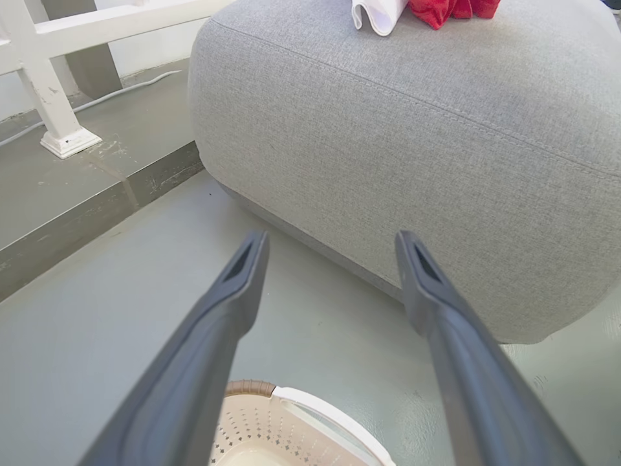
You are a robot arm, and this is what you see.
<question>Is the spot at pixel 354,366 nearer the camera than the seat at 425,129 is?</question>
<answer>no</answer>
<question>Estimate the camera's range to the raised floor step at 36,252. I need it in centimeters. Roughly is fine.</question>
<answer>45</answer>
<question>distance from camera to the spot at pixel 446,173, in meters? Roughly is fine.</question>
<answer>0.27</answer>
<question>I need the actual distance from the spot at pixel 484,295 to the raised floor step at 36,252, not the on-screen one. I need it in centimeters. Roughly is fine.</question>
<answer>58</answer>
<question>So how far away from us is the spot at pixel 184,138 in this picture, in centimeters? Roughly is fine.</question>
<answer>60</answer>
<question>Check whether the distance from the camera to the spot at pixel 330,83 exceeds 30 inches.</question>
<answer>no</answer>
